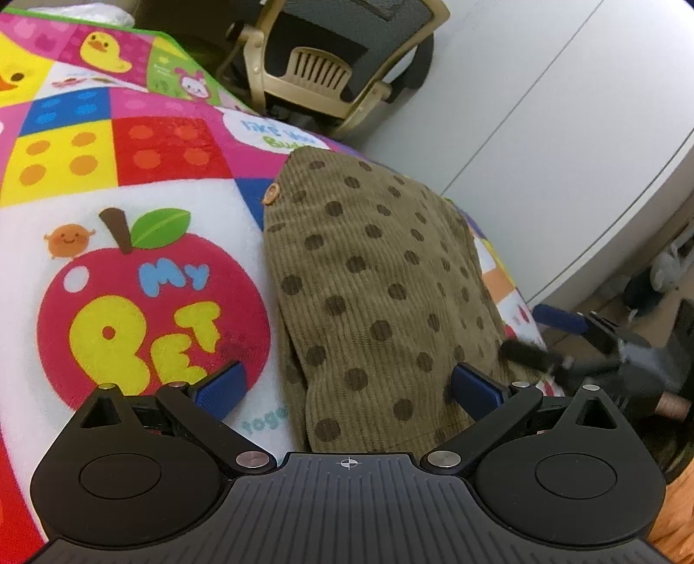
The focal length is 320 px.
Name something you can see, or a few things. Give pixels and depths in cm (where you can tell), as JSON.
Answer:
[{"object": "colourful play mat", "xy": [130, 243], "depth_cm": 15.2}, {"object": "white wall", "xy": [542, 109], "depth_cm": 59.1}, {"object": "folded brown corduroy garment", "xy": [373, 295]}]

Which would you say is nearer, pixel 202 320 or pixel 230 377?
pixel 230 377

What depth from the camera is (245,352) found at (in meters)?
0.156

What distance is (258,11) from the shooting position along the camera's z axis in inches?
22.99

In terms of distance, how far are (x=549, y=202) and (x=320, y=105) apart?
654 millimetres

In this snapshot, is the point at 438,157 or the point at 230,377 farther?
the point at 438,157

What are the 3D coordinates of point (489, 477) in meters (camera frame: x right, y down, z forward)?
(0.028, 0.038, 0.052)

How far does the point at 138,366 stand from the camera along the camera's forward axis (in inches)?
4.72

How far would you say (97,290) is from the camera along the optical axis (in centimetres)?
12.6

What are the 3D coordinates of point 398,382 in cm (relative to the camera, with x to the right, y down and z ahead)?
(2.0, 3.9, 13.0)

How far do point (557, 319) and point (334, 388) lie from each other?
0.790 ft

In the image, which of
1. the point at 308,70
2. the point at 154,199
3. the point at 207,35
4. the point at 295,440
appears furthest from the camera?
the point at 207,35

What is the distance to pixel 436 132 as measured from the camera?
2.827 feet

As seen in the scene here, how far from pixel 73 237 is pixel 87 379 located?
0.083 m

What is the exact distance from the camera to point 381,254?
6.51 inches

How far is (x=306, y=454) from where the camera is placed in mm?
63

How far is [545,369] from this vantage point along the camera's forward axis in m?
0.176

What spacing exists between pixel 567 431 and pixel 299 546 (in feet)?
0.214
